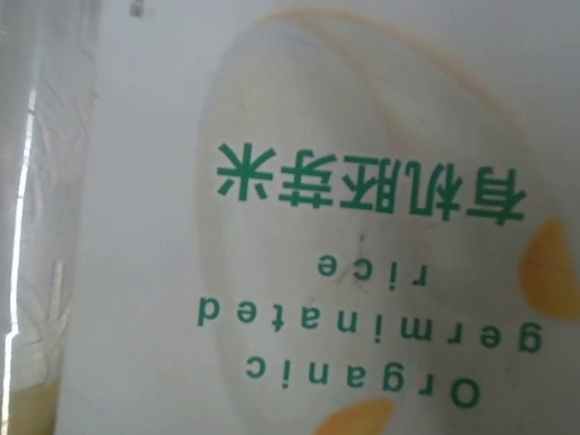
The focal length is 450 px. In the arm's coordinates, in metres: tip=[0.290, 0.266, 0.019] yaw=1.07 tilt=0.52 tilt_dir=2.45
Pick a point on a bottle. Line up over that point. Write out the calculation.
Bottle: at (16, 314)
Going straight down, the gripper lands at: (312, 393)
Gap right in the picture ≈ -0.060 m
Gap up in the picture ≈ 0.017 m
Picture right, in the arm's axes = (cos(yaw), sin(yaw)) = (cos(1.07), sin(1.07)) = (0.480, 0.877)
Picture up, in the arm's axes = (-sin(yaw), cos(yaw)) = (-0.877, 0.480)
Move = gap right × picture right + gap up × picture up = -0.060 × (0.480, 0.877) + 0.017 × (-0.877, 0.480) = (-0.044, -0.044) m
Target = tip + move = (0.290, 0.266) + (-0.044, -0.044) = (0.246, 0.222) m
Distance to move = √((-0.044)² + (-0.044)²) = 0.062 m
Lined up to begin with (within 0.02 m)? 0.062 ≥ 0.02, so no
